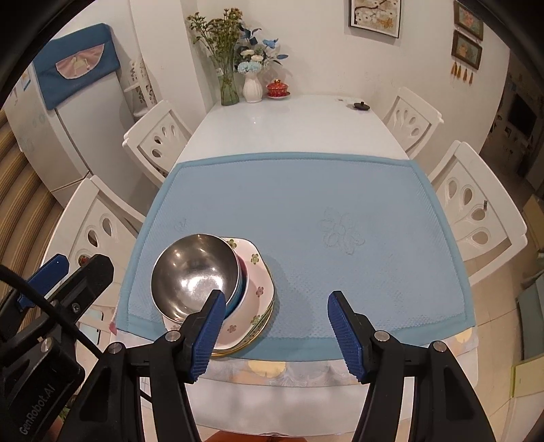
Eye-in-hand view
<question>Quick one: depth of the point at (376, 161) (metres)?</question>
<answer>Around 0.516 metres.</answer>
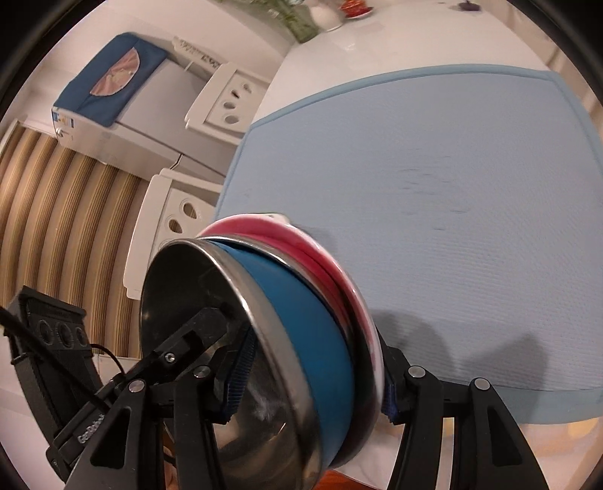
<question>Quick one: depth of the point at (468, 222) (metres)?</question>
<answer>Around 0.194 metres.</answer>
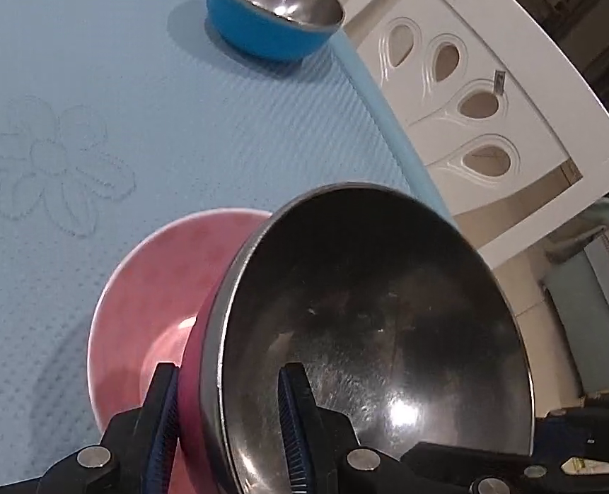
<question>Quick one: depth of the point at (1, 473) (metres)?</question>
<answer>Around 0.137 metres.</answer>
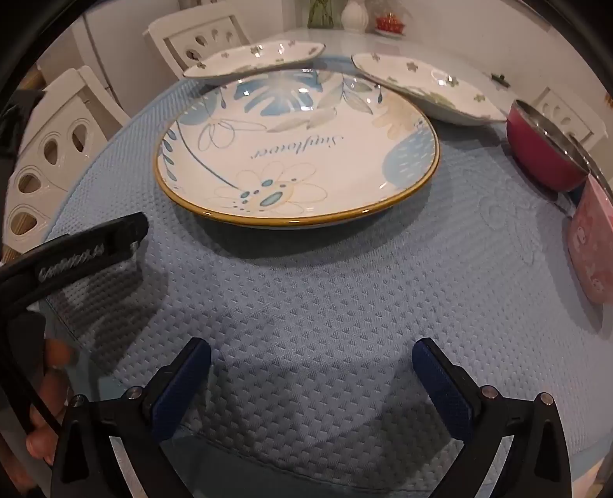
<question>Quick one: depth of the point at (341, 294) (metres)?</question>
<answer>Around 0.142 metres.</answer>
